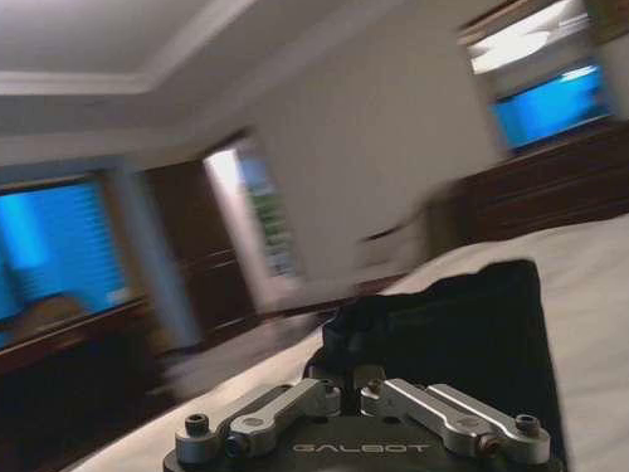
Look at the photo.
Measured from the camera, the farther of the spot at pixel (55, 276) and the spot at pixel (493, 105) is the spot at pixel (55, 276).
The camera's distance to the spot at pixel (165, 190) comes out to 494 cm.
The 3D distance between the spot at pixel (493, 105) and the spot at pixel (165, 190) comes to 315 cm.
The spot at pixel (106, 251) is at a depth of 496 cm.
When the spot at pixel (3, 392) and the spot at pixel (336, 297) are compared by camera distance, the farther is the spot at pixel (336, 297).
